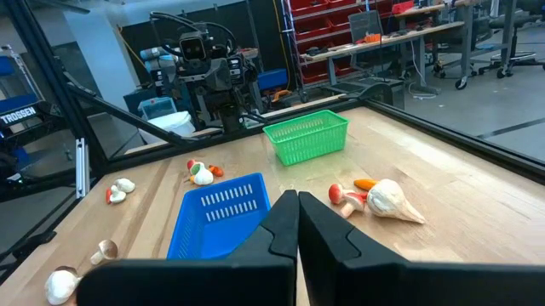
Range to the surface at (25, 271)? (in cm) 40.5 cm.
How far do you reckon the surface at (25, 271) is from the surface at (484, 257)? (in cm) 58.9 cm.
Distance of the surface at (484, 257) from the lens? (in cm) 26.1 cm.
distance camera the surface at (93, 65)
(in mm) 3837 mm.
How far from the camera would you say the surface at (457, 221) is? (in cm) 31.1 cm.
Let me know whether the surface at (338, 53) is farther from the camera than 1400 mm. Yep.
